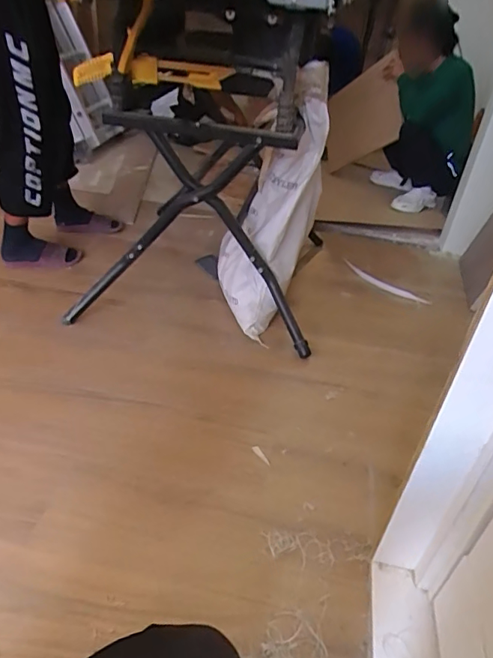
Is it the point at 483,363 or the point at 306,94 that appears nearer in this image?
the point at 483,363

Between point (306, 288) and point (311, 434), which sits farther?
point (306, 288)

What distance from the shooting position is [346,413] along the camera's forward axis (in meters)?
1.181

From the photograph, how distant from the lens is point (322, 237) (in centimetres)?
190.1

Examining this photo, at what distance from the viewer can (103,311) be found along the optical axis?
1.453 meters

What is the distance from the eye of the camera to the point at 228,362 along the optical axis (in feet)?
4.320

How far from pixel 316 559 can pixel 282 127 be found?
2.898 ft

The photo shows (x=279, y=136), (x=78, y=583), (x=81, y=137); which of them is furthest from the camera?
(x=81, y=137)

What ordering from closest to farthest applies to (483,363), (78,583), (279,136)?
(483,363) < (78,583) < (279,136)

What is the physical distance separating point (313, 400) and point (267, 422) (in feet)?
0.468

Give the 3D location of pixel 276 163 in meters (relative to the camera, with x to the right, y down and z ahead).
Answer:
(0.078, -0.428, 1.259)

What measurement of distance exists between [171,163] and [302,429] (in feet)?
2.436

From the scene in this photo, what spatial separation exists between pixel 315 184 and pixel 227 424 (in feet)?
2.226

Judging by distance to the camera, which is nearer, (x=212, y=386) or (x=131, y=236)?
(x=212, y=386)

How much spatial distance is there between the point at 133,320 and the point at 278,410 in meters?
0.530

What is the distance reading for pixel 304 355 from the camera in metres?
1.348

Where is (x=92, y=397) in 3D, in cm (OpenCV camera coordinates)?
(-37.0, 16.5, 117.1)

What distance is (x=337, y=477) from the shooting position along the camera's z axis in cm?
104.1

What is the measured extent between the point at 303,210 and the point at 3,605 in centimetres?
108.6

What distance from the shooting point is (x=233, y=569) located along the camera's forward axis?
33.92 inches

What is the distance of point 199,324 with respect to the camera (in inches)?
56.53

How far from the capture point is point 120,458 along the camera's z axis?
1.041 meters

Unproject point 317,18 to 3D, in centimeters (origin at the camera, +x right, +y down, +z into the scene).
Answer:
(14.8, -64.9, 101.9)
